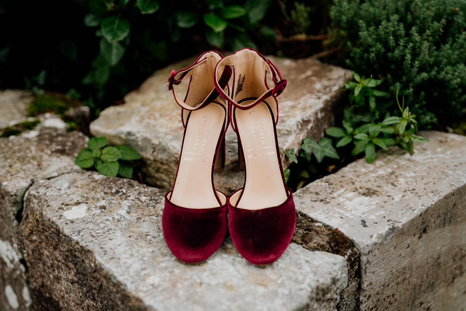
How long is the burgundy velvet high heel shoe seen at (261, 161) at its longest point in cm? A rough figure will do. I'd say 27 cm.
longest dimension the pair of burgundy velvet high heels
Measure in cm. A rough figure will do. 24 cm end to end.
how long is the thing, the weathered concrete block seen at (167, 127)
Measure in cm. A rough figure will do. It's about 43 cm long.
